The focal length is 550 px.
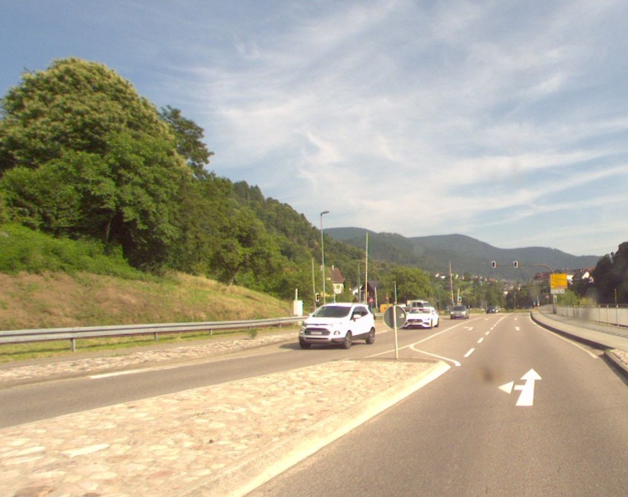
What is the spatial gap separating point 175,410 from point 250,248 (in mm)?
53624

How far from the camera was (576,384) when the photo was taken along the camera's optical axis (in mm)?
9193

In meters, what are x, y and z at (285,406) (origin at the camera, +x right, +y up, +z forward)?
(-0.31, -2.03, 7.36)

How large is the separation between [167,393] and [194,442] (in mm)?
3536

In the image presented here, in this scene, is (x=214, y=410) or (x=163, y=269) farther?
(x=163, y=269)

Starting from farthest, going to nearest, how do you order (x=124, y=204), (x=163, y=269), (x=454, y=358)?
(x=163, y=269)
(x=124, y=204)
(x=454, y=358)

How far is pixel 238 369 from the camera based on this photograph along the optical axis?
13.7 metres

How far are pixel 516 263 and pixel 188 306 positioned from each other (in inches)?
1687

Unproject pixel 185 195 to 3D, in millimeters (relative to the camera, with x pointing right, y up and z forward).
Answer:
(-9662, 4096, 51089)

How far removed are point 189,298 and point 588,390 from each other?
131 ft

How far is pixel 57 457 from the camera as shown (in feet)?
17.2

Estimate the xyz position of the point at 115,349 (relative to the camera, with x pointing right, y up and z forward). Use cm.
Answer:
(-620, -346, 2083)

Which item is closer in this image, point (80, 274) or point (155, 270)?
point (80, 274)

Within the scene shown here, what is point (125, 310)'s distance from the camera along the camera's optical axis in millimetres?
38926

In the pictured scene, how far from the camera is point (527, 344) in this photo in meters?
18.9

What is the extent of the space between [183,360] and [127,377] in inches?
140

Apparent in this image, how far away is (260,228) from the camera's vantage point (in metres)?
63.1

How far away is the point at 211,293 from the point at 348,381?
42.7m

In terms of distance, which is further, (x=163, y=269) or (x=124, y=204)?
(x=163, y=269)

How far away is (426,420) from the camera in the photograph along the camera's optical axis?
6.73 meters

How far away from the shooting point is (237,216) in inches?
2456

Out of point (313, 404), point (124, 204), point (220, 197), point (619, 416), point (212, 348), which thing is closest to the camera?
point (619, 416)

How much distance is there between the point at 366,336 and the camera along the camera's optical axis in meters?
21.3
